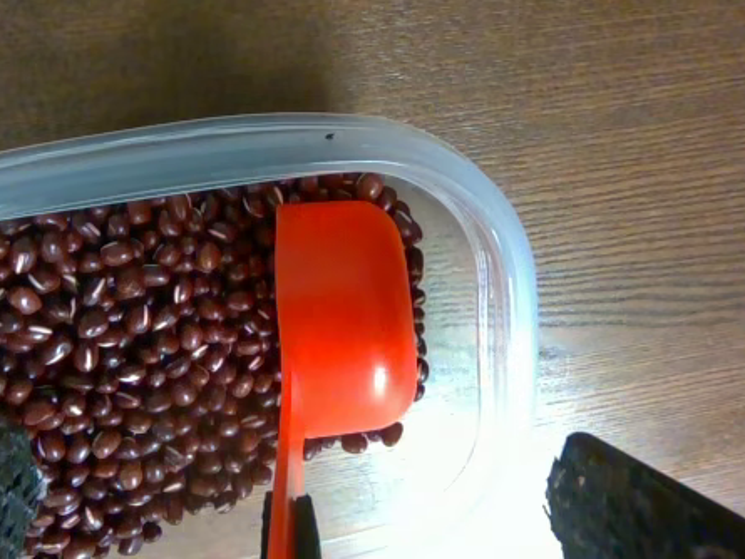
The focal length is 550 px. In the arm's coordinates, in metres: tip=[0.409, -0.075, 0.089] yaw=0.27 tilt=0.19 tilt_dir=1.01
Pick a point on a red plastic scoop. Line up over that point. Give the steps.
Red plastic scoop: pixel (344, 300)
Going straight down, the gripper lands at: (272, 332)
Offset right in the image ≈ 0.014 m
Offset up in the image ≈ 0.016 m
Image right, in the arm's axes = (cos(yaw), sin(yaw)) = (cos(0.27), sin(0.27)) = (0.964, 0.267)
Image up, in the arm's axes = (-sin(yaw), cos(yaw)) = (-0.267, 0.964)
Move = offset right · image right + offset up · image up = 0.014 · (0.964, 0.267) + 0.016 · (-0.267, 0.964) = (0.009, 0.019) m
Target = tip + move = (0.409, -0.075) + (0.009, 0.019) = (0.418, -0.056) m
Length of the move = √(0.009² + 0.019²) = 0.021 m
Already lined up (within 0.02 m)? 0.021 ≥ 0.02, so no
